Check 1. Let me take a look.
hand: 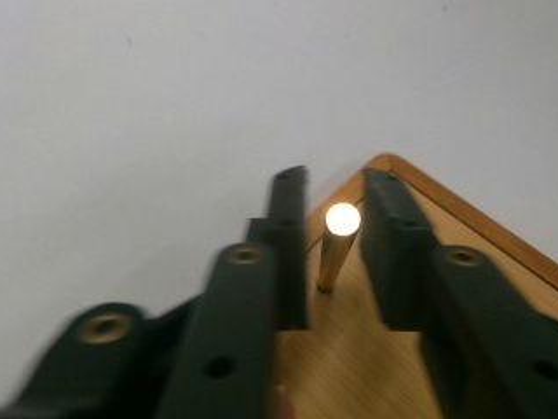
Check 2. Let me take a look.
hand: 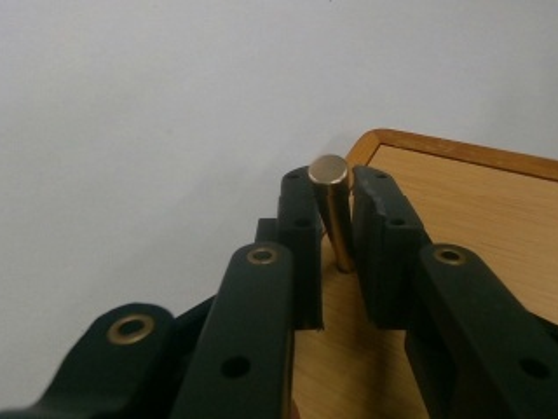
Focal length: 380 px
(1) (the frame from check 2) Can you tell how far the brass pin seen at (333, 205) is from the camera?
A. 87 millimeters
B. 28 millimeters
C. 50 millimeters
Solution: A.
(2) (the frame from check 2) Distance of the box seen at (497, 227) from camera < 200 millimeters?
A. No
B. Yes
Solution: B.
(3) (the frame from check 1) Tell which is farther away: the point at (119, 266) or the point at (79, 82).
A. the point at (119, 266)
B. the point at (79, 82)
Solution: B.
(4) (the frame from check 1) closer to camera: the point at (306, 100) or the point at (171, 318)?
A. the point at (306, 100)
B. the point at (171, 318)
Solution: B.
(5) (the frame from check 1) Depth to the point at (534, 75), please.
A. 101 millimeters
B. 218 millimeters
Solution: B.
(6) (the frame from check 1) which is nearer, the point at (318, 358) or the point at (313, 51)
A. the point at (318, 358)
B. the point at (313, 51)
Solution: A.
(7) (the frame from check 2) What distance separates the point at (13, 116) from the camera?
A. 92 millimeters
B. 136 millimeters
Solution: B.
